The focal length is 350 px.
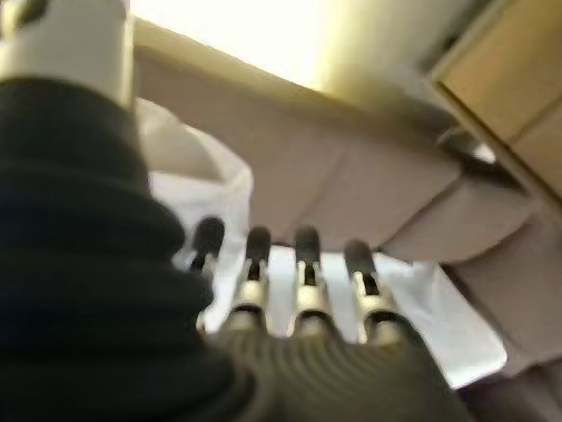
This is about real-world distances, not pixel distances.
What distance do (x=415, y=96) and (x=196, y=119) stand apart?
0.41m

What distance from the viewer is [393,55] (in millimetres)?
556

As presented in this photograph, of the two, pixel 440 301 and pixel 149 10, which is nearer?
pixel 149 10

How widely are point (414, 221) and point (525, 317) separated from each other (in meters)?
0.25

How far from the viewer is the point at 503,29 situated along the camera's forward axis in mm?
450

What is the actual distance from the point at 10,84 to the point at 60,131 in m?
0.01

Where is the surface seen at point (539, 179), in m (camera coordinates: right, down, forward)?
(0.284, -0.037, 0.411)

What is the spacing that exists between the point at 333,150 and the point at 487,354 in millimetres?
466

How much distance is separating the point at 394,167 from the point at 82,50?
45.4 centimetres

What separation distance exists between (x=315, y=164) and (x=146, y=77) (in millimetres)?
212

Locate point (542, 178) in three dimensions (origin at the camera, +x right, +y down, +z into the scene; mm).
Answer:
(285, -37, 408)

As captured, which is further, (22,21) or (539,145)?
(539,145)

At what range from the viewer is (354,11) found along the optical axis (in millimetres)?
496

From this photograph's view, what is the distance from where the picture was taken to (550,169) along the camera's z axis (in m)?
0.40

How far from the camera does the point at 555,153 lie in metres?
0.40

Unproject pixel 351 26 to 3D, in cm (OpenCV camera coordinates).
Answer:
(10.2, -27.4, 50.9)

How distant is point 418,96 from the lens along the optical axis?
583 mm

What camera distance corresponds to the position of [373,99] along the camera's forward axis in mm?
595

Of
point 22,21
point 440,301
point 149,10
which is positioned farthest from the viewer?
point 440,301

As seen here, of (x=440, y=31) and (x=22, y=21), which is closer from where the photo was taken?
(x=22, y=21)

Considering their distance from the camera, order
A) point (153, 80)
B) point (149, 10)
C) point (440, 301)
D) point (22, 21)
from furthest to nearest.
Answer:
1. point (440, 301)
2. point (149, 10)
3. point (153, 80)
4. point (22, 21)

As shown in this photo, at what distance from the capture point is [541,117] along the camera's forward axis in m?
0.41

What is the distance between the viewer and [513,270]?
640 mm
